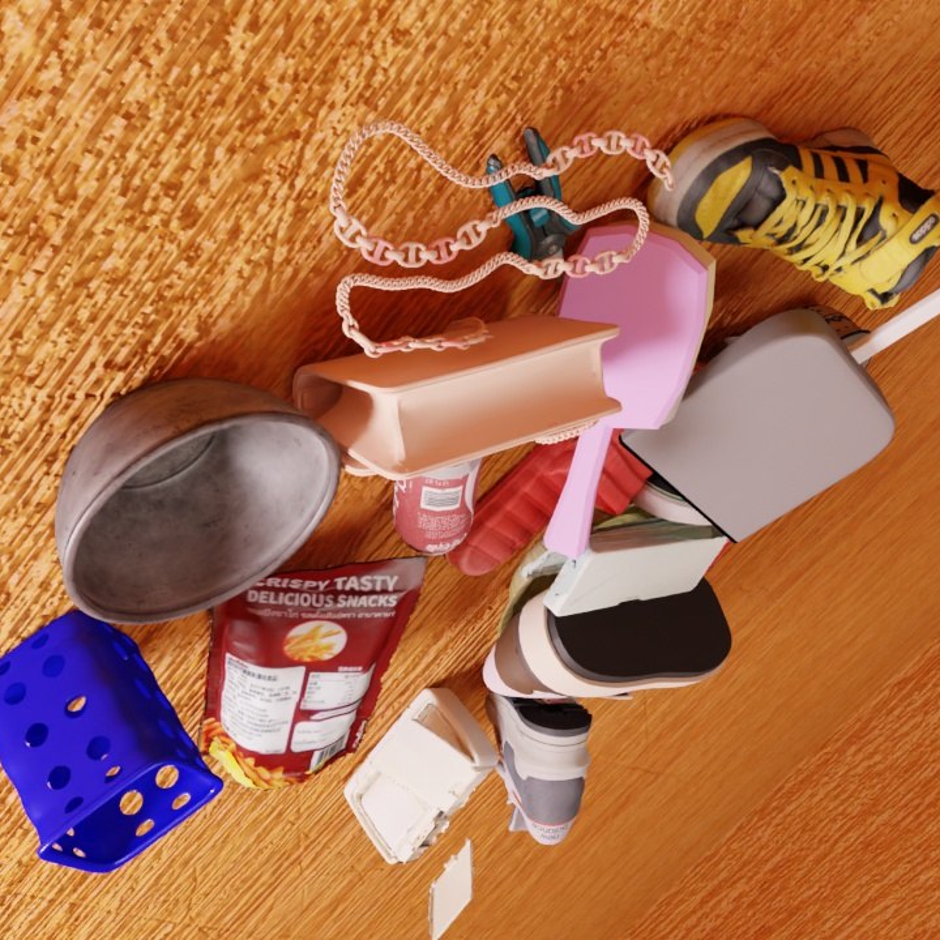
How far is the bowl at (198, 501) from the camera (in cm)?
60.4
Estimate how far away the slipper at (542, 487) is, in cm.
91.0
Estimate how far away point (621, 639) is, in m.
1.012
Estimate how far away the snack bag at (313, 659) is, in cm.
82.5
